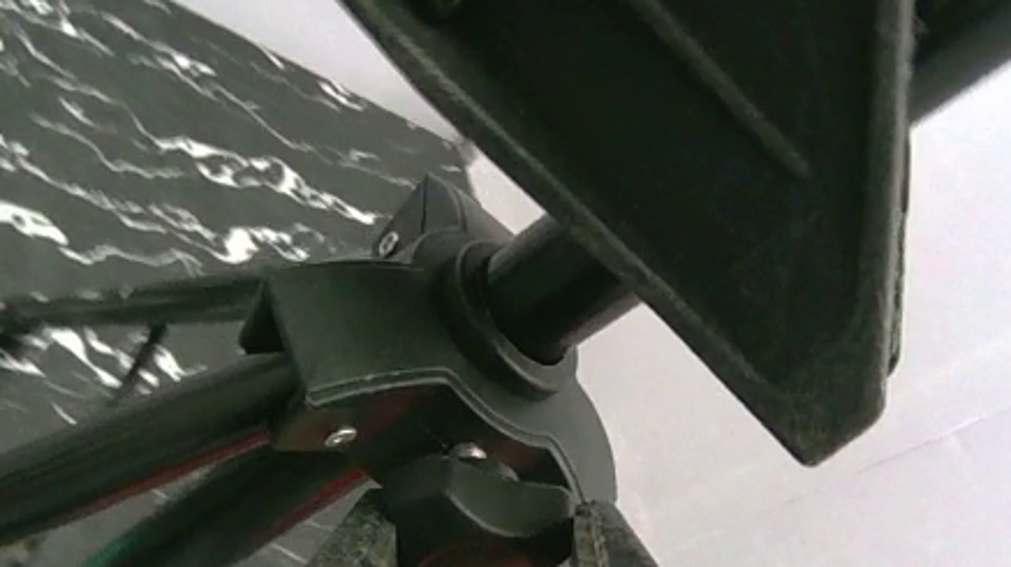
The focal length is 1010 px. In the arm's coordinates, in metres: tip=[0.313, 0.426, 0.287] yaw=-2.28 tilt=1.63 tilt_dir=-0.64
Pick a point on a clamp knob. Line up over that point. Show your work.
Clamp knob: pixel (482, 526)
Going straight down, the gripper lands at: (490, 515)
Error right in the picture ≈ -0.012 m
Error up in the picture ≈ -0.014 m
Picture right, in the arm's axes = (cos(yaw), sin(yaw)) = (cos(-2.28), sin(-2.28)) = (-0.651, -0.759)
Picture up, in the arm's axes = (-sin(yaw), cos(yaw)) = (0.759, -0.651)
Move = error right * picture right + error up * picture up = -0.012 * (-0.651, -0.759) + (-0.014) * (0.759, -0.651) = (-0.003, 0.018) m
Goal = tip + move = (0.313, 0.426) + (-0.003, 0.018) = (0.310, 0.444) m
Length of the move = sqrt((-0.003)^2 + 0.018^2) = 0.018 m
Lined up already (within 0.02 m)? 0.018 < 0.02, so yes
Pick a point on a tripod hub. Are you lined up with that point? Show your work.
Tripod hub: pixel (426, 352)
Going straight down, the gripper lands at: (490, 515)
Error right in the picture ≈ -0.025 m
Error up in the picture ≈ 0.008 m
Picture right, in the arm's axes = (cos(yaw), sin(yaw)) = (cos(-2.28), sin(-2.28)) = (-0.651, -0.759)
Picture up, in the arm's axes = (-sin(yaw), cos(yaw)) = (0.759, -0.651)
Move = error right * picture right + error up * picture up = -0.025 * (-0.651, -0.759) + 0.008 * (0.759, -0.651) = (0.022, 0.014) m
Goal = tip + move = (0.313, 0.426) + (0.022, 0.014) = (0.335, 0.440) m
Length of the move = sqrt(0.022^2 + 0.014^2) = 0.026 m
Lined up (within 0.02 m)? 0.026 >= 0.02, so no
